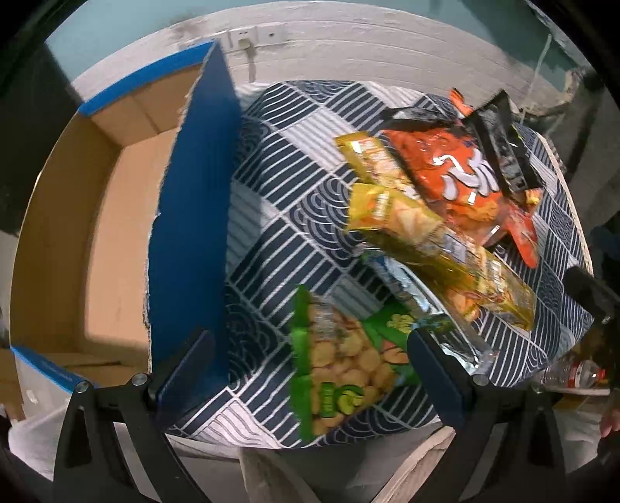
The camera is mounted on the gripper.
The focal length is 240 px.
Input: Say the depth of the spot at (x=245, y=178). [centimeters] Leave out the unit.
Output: 21.7
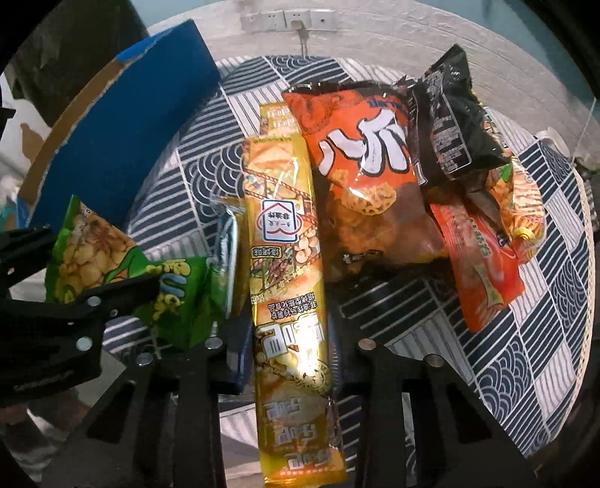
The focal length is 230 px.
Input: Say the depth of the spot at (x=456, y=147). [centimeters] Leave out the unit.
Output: 8.6
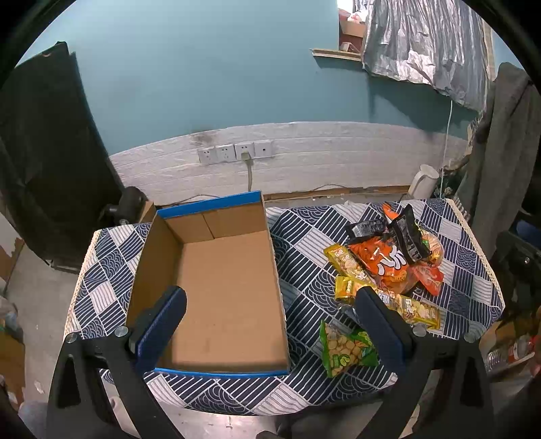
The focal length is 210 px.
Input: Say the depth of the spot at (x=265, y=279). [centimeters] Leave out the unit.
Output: 39.0
